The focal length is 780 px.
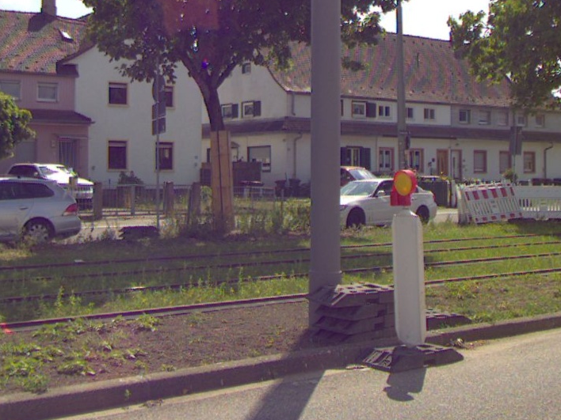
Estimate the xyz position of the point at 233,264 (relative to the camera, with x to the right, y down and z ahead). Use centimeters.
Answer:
(-75, 81, 1215)

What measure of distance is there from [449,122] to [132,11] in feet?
116

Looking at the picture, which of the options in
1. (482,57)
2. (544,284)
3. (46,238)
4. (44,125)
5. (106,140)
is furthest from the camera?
(106,140)

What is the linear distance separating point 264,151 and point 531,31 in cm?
2100

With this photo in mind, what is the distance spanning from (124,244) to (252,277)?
17.1 ft

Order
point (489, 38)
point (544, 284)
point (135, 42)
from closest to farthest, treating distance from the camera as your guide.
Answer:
point (544, 284)
point (135, 42)
point (489, 38)

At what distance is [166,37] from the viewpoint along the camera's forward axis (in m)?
17.1

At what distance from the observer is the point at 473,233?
18.2 m

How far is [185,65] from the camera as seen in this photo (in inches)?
669

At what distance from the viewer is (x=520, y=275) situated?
37.6 ft

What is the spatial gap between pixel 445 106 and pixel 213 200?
34.5 m

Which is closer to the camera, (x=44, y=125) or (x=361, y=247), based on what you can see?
(x=361, y=247)

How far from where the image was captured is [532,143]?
55.5 metres

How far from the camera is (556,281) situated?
10.2 meters

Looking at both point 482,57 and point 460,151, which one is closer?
point 482,57

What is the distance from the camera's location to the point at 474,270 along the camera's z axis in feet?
40.0

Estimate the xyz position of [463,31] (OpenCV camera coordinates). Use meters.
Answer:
(6.53, -6.29, 29.01)

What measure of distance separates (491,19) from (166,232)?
14.2 meters

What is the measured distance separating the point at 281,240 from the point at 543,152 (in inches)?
1743

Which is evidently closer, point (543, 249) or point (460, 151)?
point (543, 249)

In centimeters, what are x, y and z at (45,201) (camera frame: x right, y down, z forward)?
(-475, -15, 1532)

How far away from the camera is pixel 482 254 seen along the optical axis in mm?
14151

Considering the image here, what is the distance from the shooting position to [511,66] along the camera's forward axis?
83.5 ft
